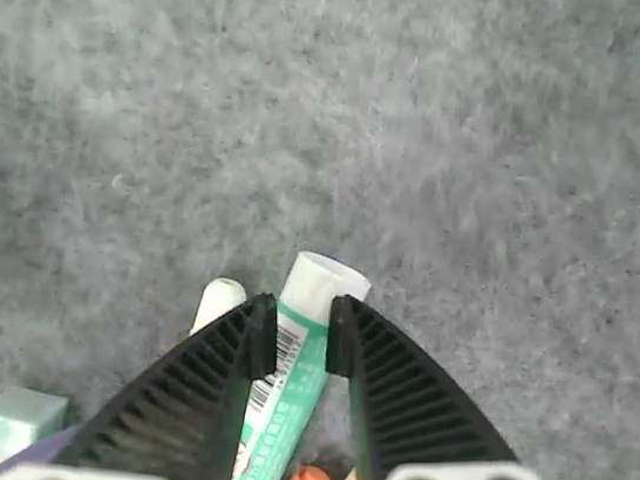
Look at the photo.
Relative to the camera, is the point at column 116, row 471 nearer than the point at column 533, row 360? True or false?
true

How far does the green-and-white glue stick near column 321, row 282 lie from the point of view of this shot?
I'd say 12.0 cm.

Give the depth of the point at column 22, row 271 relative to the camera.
It's about 14.1 cm away.

